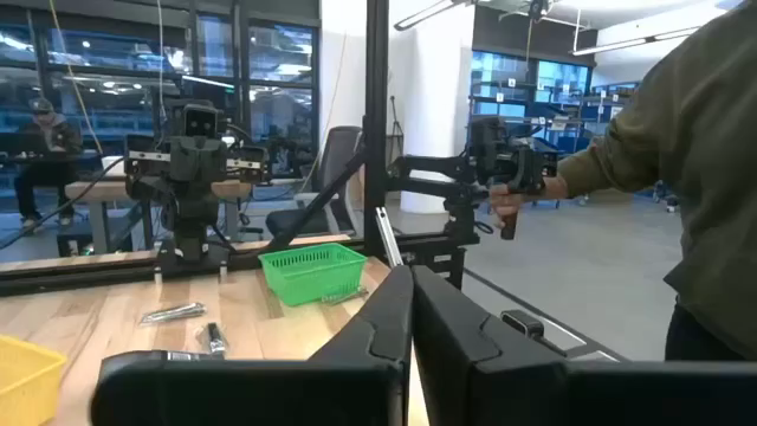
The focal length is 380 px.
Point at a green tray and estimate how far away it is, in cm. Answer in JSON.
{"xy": [314, 272], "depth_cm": 60.7}
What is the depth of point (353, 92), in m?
4.317
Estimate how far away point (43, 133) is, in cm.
321.2
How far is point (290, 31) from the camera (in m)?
4.176
